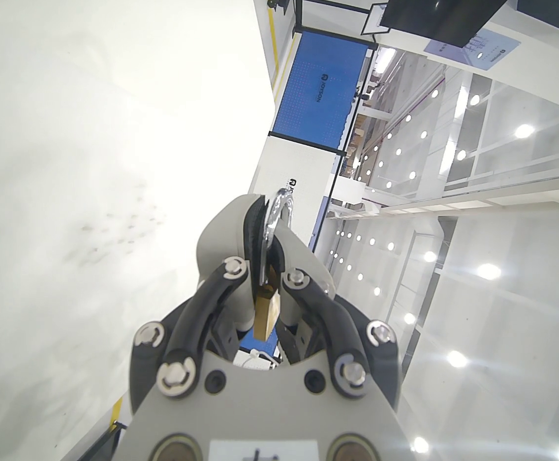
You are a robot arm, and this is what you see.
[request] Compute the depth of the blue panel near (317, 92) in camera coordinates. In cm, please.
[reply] It's 284.3 centimeters away.
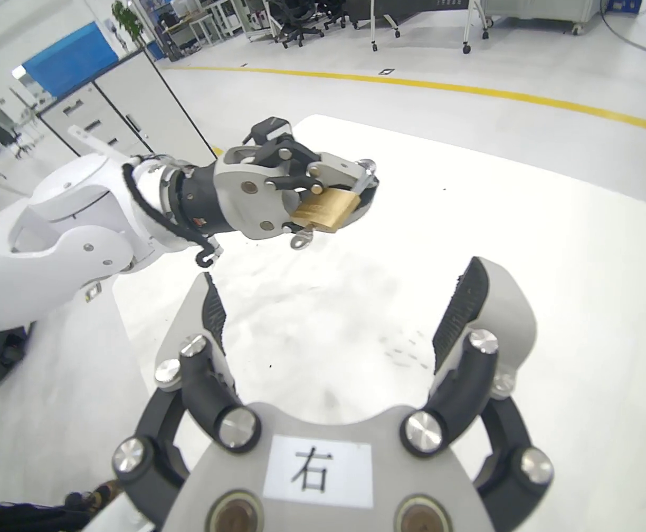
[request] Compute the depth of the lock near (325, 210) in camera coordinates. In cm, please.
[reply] It's 18.6 centimeters away.
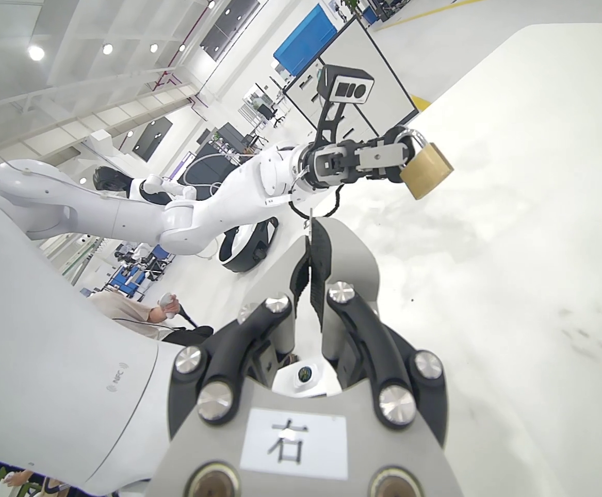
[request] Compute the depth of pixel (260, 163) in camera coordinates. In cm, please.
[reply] It's 41.4 centimeters away.
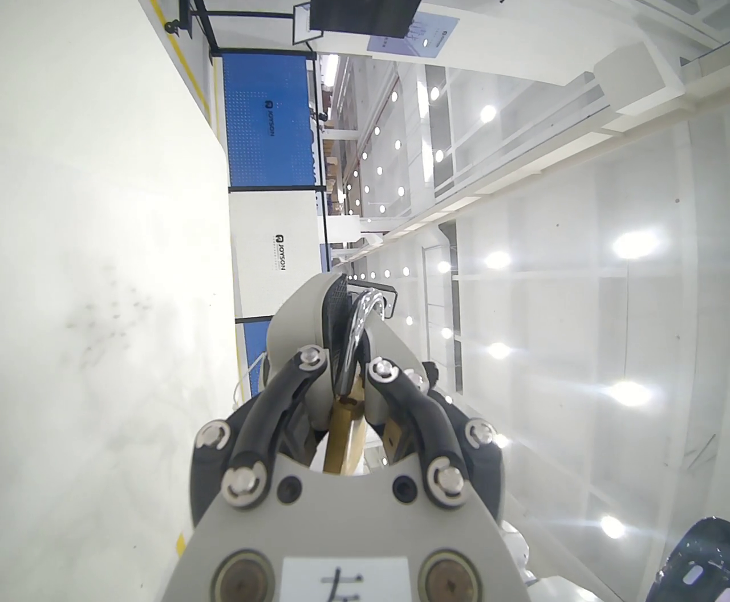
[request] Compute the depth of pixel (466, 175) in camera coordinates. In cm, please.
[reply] It's 513.9 centimeters away.
